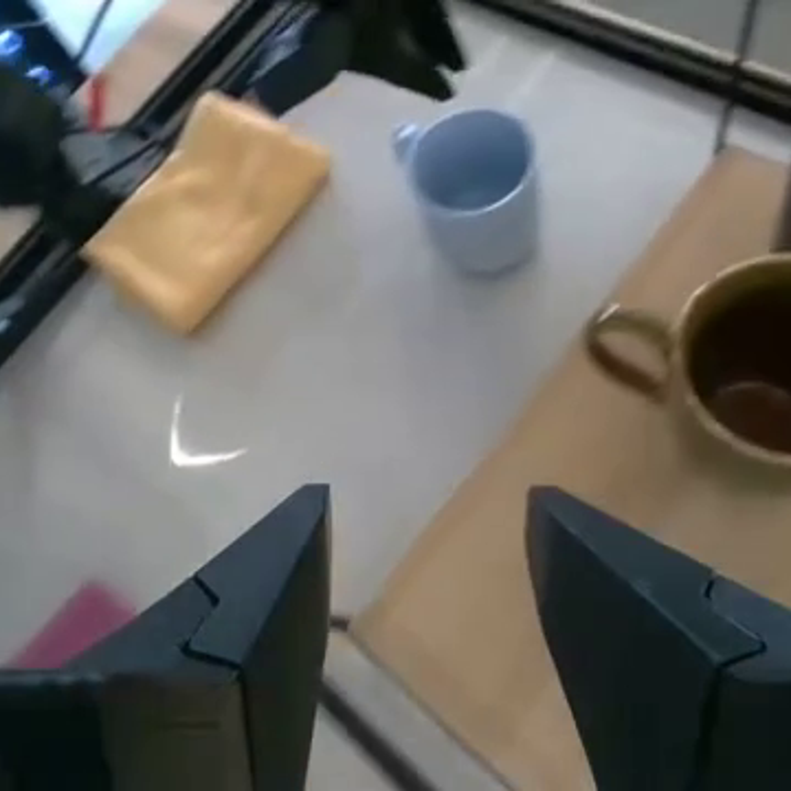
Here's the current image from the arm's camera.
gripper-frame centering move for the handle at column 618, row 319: right by 11 cm and down by 3 cm
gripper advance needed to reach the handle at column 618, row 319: 25 cm
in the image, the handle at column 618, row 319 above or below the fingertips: above
